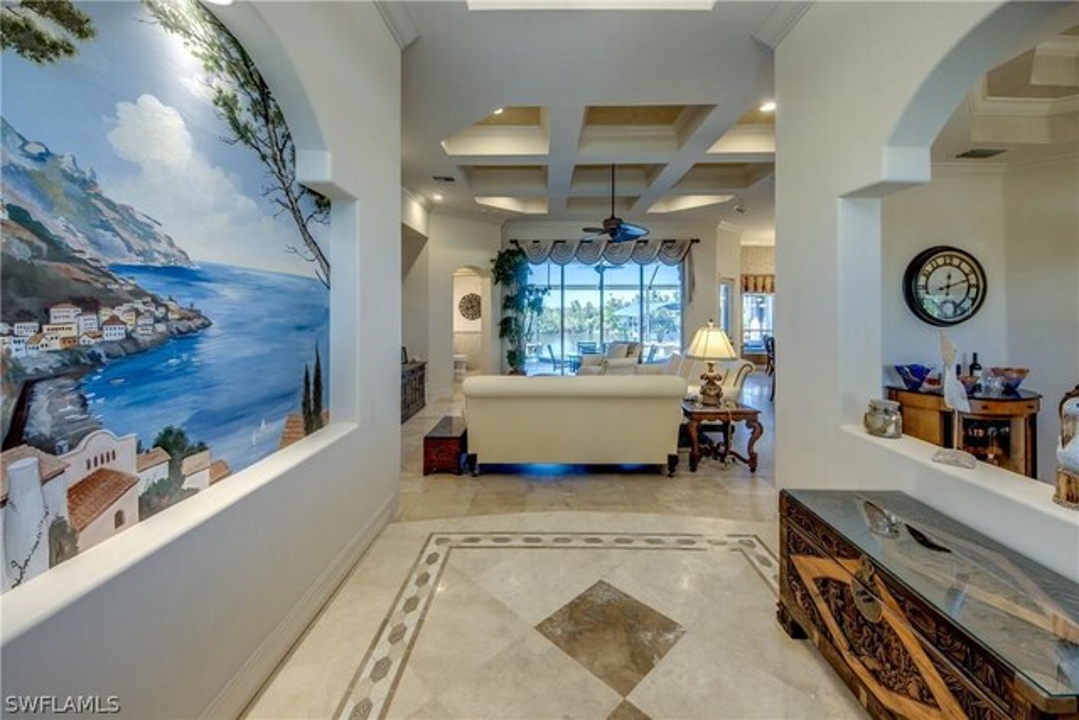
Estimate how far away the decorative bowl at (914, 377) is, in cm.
419.9
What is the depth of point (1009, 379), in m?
3.568
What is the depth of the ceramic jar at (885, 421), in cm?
212.3
